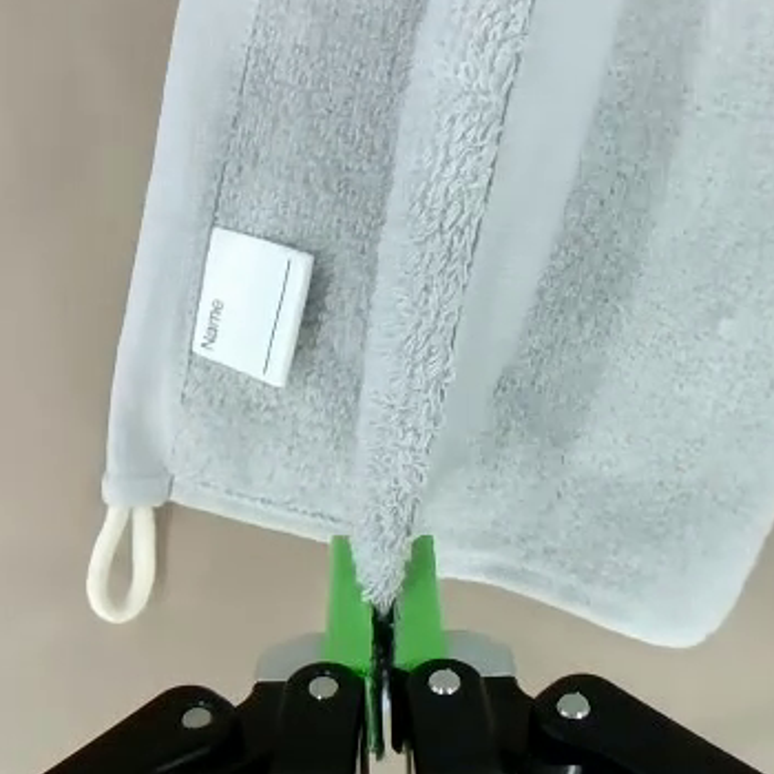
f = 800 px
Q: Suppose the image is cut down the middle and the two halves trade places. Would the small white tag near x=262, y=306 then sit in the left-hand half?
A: no
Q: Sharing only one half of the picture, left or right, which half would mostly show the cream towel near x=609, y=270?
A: right
